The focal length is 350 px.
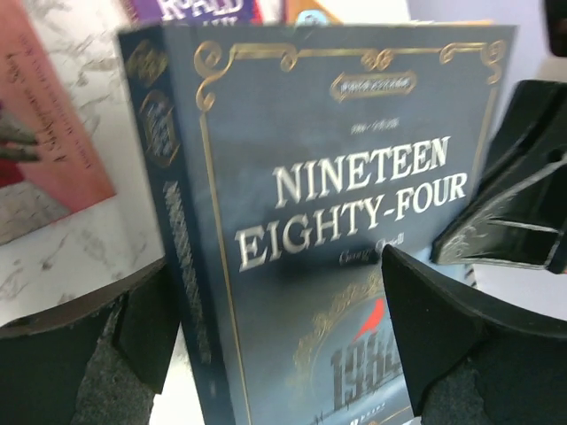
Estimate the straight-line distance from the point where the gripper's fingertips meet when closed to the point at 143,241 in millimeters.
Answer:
152

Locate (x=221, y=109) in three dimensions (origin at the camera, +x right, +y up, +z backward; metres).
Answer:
(-0.018, 0.028, -0.094)

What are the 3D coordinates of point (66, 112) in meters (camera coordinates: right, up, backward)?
(-0.144, 0.065, -0.223)

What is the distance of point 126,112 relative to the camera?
0.854 ft

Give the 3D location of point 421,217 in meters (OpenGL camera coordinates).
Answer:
(0.060, -0.002, -0.157)

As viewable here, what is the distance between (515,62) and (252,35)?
762 millimetres

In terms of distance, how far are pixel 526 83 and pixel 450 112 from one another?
94 millimetres

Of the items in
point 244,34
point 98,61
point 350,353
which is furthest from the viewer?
point 98,61

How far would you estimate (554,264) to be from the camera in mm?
190

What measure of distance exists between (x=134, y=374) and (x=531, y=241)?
0.691 feet

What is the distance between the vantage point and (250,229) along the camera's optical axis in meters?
0.11

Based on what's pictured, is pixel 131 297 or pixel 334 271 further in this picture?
pixel 334 271

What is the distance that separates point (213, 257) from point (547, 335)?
0.08m

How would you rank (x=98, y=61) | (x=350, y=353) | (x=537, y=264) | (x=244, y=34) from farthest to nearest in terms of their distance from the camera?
(x=98, y=61) → (x=537, y=264) → (x=350, y=353) → (x=244, y=34)

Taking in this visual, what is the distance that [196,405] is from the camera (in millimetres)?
270

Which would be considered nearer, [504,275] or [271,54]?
[271,54]

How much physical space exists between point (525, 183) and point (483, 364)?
139 mm

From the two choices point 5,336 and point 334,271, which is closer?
point 5,336

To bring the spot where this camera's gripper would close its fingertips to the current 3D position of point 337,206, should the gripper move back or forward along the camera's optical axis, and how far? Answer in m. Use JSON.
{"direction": "back", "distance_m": 0.021}

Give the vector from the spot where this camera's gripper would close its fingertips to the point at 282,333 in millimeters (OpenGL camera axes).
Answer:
(-1, -26, 19)

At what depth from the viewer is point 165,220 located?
4.15 inches

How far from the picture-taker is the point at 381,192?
0.456 feet

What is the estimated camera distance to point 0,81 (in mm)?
198

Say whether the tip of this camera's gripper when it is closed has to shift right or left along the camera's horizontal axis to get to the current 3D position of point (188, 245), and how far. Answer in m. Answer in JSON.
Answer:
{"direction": "left", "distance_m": 0.029}

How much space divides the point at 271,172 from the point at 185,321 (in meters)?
0.06

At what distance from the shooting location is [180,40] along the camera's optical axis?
0.08 metres

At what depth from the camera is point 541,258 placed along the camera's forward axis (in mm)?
192
